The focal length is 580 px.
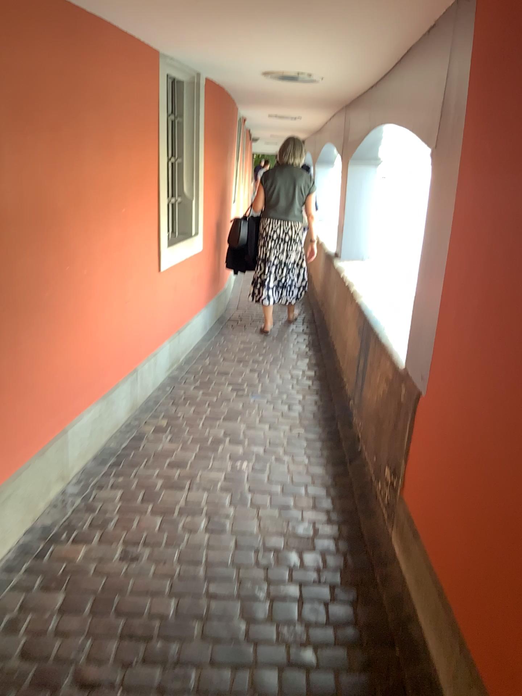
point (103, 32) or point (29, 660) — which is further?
point (103, 32)

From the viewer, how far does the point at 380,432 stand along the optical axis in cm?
258

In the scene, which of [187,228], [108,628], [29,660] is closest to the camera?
[29,660]

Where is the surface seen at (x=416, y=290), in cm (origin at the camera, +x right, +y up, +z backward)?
(58, 18, -216)

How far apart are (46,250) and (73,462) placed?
1014mm

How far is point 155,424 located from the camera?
10.8 ft

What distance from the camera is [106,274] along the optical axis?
9.38 ft

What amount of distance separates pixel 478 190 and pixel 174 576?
63.7 inches

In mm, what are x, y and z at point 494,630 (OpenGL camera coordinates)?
(547, -676, -1351)

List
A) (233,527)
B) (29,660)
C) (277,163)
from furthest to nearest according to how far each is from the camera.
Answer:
(277,163)
(233,527)
(29,660)

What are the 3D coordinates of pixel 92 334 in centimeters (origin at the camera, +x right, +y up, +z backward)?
(-80, 3, -277)

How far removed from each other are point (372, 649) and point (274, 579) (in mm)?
424

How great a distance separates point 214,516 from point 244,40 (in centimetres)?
216

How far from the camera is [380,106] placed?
3338 mm

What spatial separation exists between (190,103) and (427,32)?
7.12ft

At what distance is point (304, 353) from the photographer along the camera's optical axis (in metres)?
4.64

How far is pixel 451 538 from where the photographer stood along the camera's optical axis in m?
1.66

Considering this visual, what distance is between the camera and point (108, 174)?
2768mm

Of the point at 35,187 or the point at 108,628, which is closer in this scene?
the point at 108,628

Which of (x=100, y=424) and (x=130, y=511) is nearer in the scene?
(x=130, y=511)

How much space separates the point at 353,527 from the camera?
2.40m

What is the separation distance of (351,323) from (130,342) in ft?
4.70

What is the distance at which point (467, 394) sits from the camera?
1639mm
